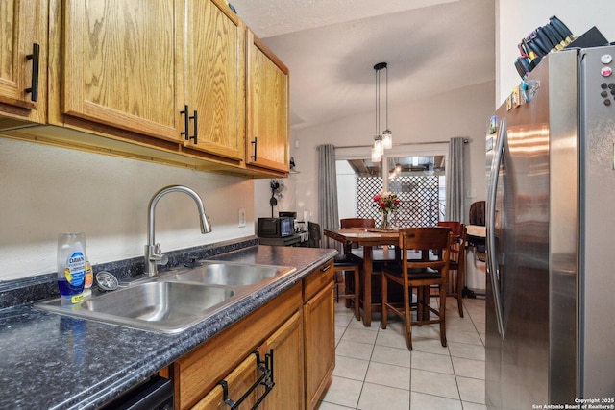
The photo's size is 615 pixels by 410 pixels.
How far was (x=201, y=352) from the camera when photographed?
72cm

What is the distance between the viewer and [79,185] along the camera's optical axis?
107 cm

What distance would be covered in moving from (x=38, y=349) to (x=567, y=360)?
1444 mm

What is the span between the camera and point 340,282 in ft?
14.1

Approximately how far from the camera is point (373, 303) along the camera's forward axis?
9.81 feet

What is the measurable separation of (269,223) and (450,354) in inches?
76.5

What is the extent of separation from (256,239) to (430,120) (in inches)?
144

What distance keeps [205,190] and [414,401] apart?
177 cm

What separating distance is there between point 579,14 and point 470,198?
10.00 feet

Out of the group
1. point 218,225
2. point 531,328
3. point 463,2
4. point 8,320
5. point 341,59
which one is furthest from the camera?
point 341,59

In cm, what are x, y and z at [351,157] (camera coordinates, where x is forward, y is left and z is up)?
(492, -74, 80)

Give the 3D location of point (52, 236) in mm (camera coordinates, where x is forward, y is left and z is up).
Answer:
(994, 876, -109)

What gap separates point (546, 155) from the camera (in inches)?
37.7

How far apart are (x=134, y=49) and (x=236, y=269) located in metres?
1.01

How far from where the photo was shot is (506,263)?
4.15 ft

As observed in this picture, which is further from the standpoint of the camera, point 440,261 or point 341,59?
point 341,59

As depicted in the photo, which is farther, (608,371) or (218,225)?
(218,225)

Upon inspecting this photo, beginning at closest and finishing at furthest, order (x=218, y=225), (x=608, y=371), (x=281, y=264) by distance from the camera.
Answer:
(x=608, y=371)
(x=281, y=264)
(x=218, y=225)

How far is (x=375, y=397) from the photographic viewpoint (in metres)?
1.75

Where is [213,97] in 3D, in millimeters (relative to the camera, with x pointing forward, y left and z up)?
(1258, 407, 468)

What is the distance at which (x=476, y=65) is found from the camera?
3672 millimetres

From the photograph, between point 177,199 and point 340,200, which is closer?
point 177,199

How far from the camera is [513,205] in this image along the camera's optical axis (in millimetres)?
1198
